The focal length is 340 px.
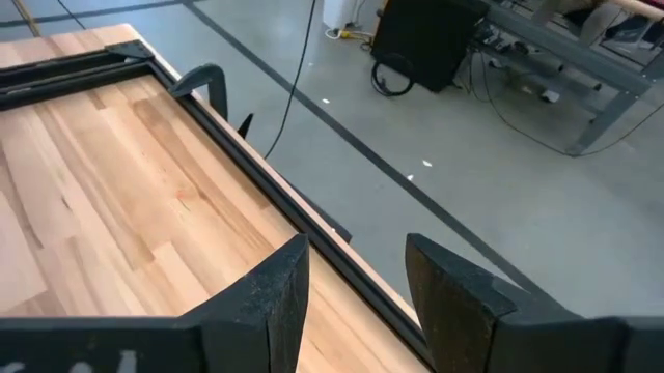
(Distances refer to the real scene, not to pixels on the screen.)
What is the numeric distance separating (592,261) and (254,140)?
5.959 feet

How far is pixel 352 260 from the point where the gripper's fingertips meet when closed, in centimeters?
31.9

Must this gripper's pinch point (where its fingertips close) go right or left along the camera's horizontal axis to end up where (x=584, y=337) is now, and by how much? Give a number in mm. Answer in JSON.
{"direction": "right", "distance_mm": 21}

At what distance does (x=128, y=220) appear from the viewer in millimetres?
410

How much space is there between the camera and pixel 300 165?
5.600ft

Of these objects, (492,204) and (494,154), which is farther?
(494,154)

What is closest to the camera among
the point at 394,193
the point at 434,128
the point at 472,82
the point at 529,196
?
the point at 394,193

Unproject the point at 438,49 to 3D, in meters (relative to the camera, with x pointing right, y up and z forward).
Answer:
(0.712, 0.901, 2.196)

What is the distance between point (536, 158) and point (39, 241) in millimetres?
2433

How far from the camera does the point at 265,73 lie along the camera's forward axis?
2172 millimetres

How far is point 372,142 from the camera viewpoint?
76.02 inches

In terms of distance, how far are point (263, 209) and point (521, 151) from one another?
216.4cm

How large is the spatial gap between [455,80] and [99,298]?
2.682 m

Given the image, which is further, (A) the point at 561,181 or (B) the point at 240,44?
(B) the point at 240,44

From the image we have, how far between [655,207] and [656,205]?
1.25 inches

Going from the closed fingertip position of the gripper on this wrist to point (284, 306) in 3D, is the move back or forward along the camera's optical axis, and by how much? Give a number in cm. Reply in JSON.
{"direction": "back", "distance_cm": 3.9}

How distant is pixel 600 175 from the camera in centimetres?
215.9

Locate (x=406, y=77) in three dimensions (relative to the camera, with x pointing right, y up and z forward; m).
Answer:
(0.548, 0.785, 2.405)

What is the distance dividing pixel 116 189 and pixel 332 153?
4.625 ft

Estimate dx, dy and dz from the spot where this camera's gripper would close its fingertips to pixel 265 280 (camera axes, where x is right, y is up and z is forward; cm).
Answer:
(-2.4, -0.2, -3.6)

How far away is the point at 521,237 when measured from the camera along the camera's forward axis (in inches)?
66.17

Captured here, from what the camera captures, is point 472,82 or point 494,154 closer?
point 494,154

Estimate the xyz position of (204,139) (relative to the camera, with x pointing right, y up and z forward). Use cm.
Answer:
(-19.2, 7.4, 52.1)

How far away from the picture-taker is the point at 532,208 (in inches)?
72.14

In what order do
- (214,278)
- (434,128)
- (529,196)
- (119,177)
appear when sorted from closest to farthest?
(214,278), (119,177), (529,196), (434,128)

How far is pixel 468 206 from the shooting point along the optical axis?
1.745 meters

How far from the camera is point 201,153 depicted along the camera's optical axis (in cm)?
50.1
